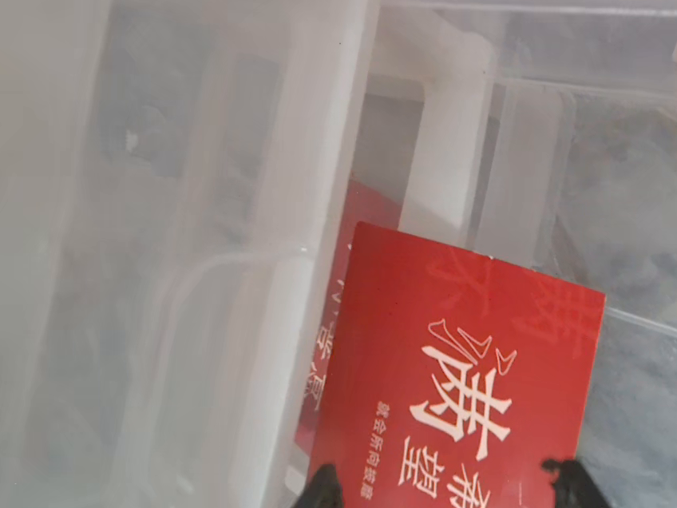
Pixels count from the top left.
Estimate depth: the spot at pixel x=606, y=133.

0.221m

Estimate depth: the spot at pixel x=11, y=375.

0.105m

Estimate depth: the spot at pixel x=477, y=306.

0.178m

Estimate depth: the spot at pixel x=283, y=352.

0.154m

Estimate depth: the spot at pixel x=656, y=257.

0.206m

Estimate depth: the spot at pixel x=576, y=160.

0.231m

